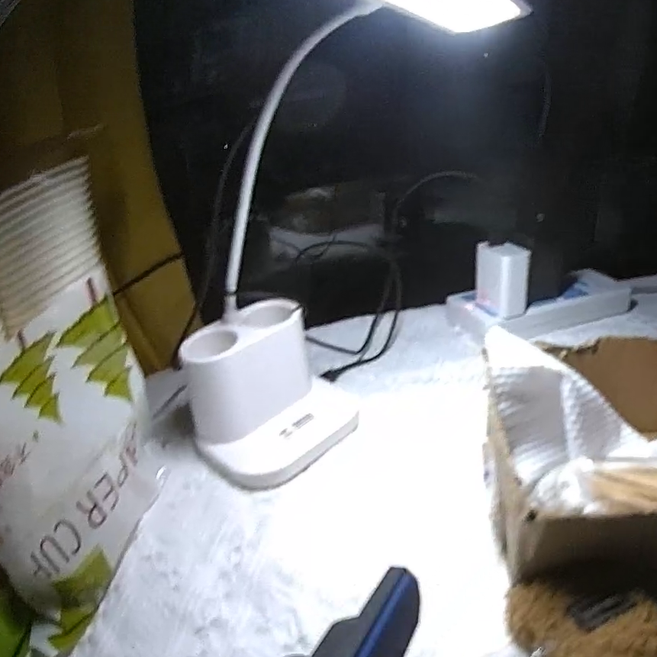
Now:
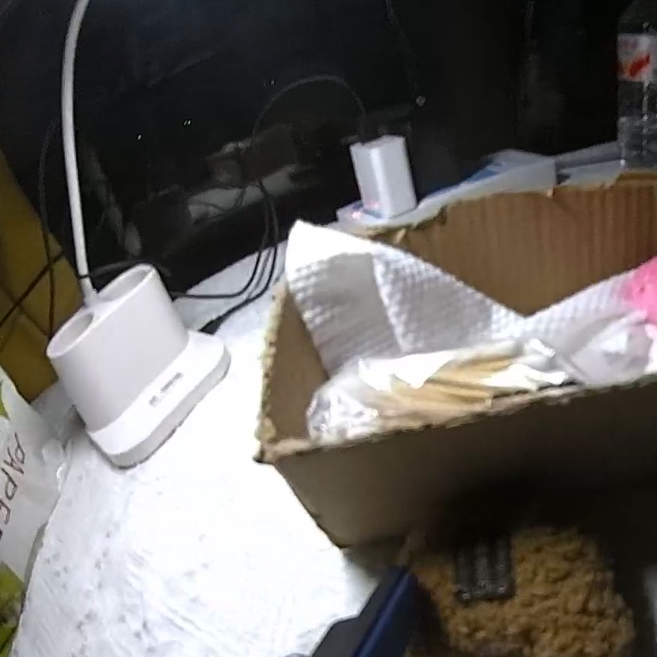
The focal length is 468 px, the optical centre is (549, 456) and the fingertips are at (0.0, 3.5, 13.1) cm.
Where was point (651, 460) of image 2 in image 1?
out of view
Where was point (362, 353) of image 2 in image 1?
[530, 443]
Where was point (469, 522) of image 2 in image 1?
[605, 581]
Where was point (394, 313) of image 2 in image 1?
[571, 421]
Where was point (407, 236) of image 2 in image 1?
[567, 356]
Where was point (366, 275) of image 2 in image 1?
[553, 386]
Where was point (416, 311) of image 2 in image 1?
[585, 422]
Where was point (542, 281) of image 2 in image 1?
[651, 407]
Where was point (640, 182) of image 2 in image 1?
out of view
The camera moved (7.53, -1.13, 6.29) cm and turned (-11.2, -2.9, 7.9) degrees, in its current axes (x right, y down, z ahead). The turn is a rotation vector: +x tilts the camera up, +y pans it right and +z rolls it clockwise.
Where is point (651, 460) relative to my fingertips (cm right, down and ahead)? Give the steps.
Match in image 1: out of view, so can't triangulate
Depth ≈ 15.4 cm
Right of the camera = (x - centre x) * depth / focal length = (651 - 549) * 15.4 / 468 = 3.4 cm
Down from the camera = (y - centre y) * depth / focal length = (460 - 456) * 15.4 / 468 = 0.1 cm
Offset = (right, down, depth) - fingertips = (3.4, 0.1, 15.4) - (0.0, 3.5, 13.1) = (3.4, -3.4, 2.3) cm
Would closing now pinch that exact spot? no
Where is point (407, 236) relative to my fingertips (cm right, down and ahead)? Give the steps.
Match in image 1: (567, 356)
Lens distortion: too large to triangulate
Depth ≈ 18.7 cm
Right of the camera ≈ -6.4 cm
Down from the camera ≈ -9.9 cm
Offset = (right, down, depth) - fingertips = (-6.4, -9.9, 18.7) - (0.0, 3.5, 13.1) = (-6.4, -13.4, 5.6) cm
Would closing now pinch that exact spot? no
